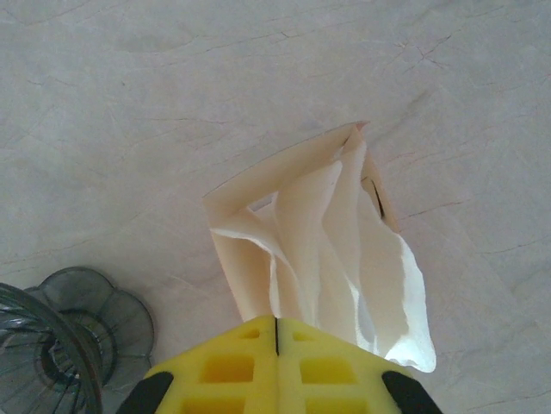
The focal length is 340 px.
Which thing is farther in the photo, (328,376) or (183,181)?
(183,181)

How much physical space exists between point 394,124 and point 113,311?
20.4 cm

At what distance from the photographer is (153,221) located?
20.6cm

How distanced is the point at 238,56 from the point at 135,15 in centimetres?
7.2

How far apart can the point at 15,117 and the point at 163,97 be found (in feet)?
0.31

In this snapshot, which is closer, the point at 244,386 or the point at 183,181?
the point at 244,386

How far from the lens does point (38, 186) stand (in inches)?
8.20

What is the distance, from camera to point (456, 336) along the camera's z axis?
0.651ft

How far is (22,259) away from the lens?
0.21 m

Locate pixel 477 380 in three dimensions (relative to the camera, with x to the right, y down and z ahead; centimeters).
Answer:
(12.1, 10.1, 19.7)

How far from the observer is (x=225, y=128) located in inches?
8.20

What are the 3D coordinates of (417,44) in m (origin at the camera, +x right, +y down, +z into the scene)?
(0.091, -0.102, 0.210)

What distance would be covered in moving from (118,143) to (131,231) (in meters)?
0.06

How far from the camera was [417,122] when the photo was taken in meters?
0.21

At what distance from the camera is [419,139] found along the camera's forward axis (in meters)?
0.21

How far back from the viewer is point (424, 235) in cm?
20.2

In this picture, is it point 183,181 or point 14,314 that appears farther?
point 183,181

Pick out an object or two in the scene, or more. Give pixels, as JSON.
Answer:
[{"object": "coffee filter", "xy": [318, 241]}]
